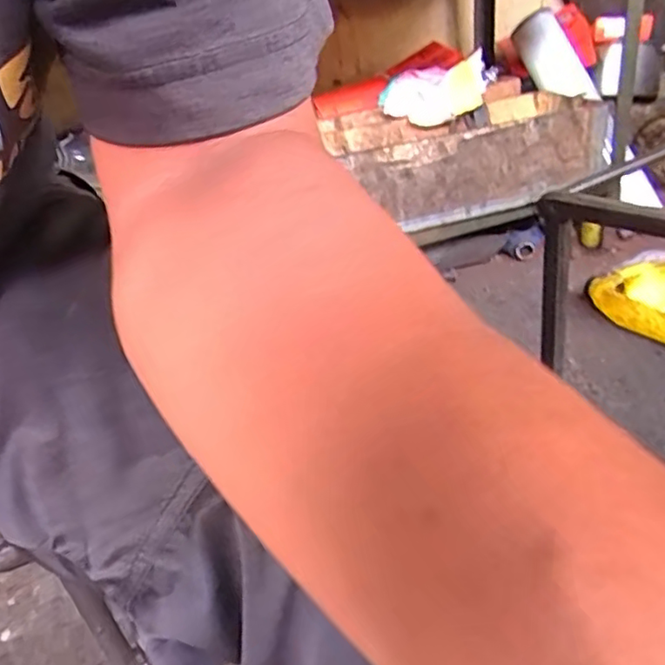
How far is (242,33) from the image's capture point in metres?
0.179

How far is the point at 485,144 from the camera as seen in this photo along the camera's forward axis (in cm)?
105.5

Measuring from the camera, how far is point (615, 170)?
1.157 meters

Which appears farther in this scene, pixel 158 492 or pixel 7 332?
pixel 7 332

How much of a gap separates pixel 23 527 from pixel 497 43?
137.3cm

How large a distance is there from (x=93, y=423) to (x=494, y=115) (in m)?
1.204

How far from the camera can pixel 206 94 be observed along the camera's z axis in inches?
7.22

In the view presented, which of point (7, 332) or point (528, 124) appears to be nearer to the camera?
point (7, 332)

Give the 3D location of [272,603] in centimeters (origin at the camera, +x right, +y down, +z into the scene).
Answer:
(-2.1, 9.5, 21.5)

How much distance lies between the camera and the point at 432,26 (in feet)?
4.702

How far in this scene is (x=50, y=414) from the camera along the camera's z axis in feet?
0.757

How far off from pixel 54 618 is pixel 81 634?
42 mm

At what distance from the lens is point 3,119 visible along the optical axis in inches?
8.08

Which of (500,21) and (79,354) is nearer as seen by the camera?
(79,354)

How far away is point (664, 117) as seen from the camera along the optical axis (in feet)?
4.302

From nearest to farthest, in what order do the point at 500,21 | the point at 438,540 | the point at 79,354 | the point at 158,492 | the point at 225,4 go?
the point at 438,540 → the point at 225,4 → the point at 158,492 → the point at 79,354 → the point at 500,21

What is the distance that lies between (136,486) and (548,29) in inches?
51.55

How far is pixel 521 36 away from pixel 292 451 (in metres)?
1.391

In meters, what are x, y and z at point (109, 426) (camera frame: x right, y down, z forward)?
(-0.080, 0.034, 0.221)

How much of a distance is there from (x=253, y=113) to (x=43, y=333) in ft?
0.420

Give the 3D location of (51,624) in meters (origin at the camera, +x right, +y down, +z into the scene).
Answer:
(-0.297, 0.309, 0.649)

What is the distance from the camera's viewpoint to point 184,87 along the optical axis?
0.594 feet

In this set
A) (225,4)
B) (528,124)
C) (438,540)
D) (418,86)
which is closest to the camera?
(438,540)
